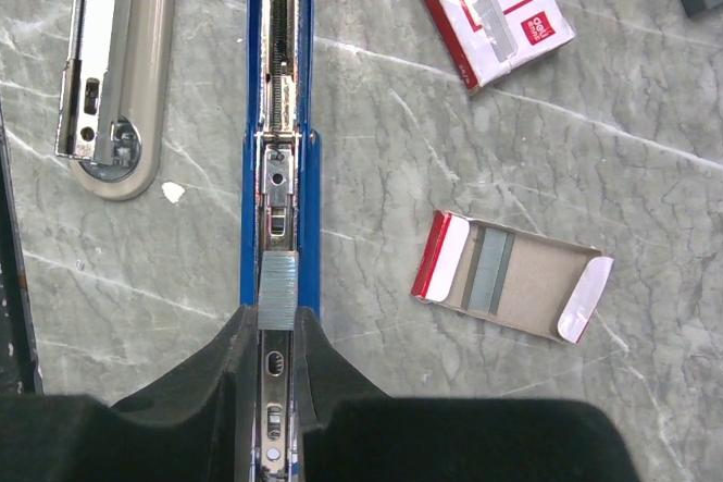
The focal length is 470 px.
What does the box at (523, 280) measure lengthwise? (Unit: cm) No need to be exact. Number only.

7

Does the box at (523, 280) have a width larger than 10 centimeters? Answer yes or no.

No

